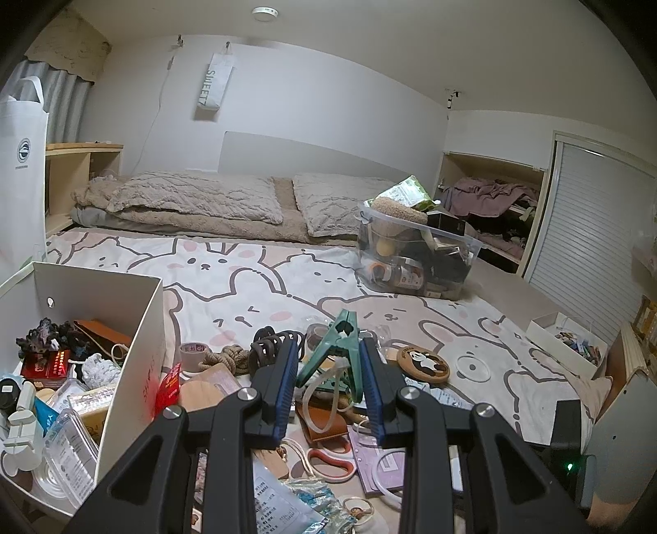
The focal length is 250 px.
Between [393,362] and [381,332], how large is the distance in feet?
0.375

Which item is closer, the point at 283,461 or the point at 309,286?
the point at 283,461

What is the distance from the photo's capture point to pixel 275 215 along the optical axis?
89.5cm

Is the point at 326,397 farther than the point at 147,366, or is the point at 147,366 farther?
the point at 326,397

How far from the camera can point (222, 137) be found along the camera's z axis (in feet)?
3.353

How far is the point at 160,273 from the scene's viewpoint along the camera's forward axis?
1.618 ft

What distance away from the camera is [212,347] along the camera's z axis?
0.347 m

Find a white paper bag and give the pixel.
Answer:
(20, 185)

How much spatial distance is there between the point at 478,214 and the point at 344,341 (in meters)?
1.512

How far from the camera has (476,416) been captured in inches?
2.31

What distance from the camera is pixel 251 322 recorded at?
1.403ft

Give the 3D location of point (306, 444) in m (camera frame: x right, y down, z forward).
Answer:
(-0.021, 0.177, 0.233)

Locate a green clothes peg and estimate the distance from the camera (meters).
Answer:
(343, 340), 0.121 meters

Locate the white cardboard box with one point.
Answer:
(140, 329)

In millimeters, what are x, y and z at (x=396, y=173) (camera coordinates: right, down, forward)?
(442, -677, 1435)

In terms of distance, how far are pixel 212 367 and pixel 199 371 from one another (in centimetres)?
2.4

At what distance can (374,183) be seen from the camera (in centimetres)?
125.7

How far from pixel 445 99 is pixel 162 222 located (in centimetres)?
171.2

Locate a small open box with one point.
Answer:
(567, 344)

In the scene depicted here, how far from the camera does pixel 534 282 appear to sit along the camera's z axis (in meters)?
0.963

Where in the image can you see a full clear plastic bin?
(414, 254)

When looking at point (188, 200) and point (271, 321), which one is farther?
point (188, 200)
